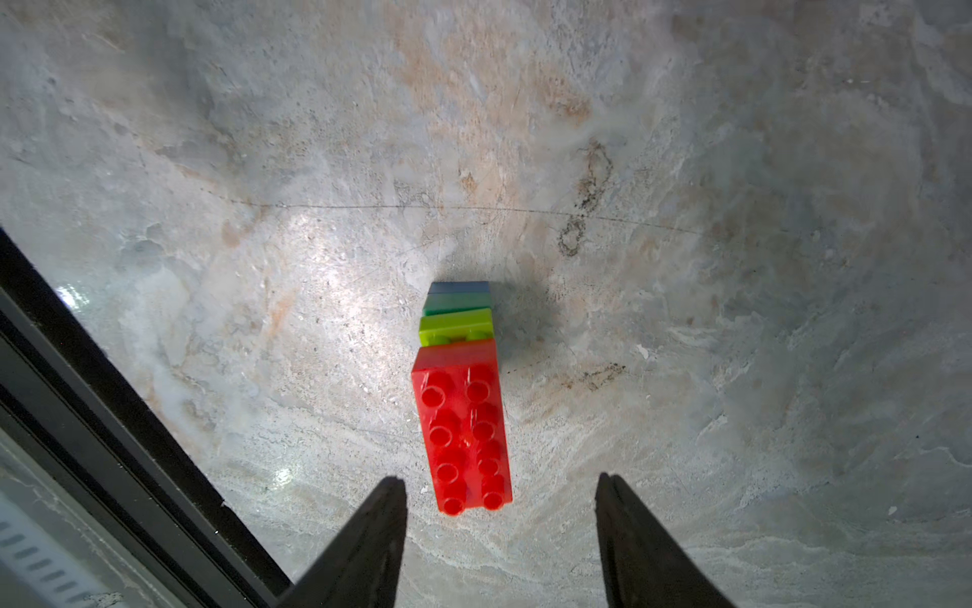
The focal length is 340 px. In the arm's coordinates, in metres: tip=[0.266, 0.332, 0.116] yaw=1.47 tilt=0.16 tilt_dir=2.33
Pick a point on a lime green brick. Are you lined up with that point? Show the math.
Lime green brick: pixel (467, 326)
Going straight down, the gripper lands at: (483, 411)
Offset right in the image: about -0.005 m
Offset up in the image: about 0.022 m
Image right, in the arm's axes = (cos(yaw), sin(yaw)) = (cos(1.47), sin(1.47)) = (0.101, 0.995)
Image up, in the arm's axes = (-sin(yaw), cos(yaw)) = (-0.995, 0.101)
Move = offset right * image right + offset up * image up = -0.005 * (0.101, 0.995) + 0.022 * (-0.995, 0.101) = (-0.022, -0.003) m
New position = tip + move = (0.266, 0.332) + (-0.022, -0.003) = (0.244, 0.329) m
Distance to move = sqrt((-0.022)^2 + (-0.003)^2) = 0.022 m
Lined up (within 0.02 m)? 0.022 >= 0.02, so no
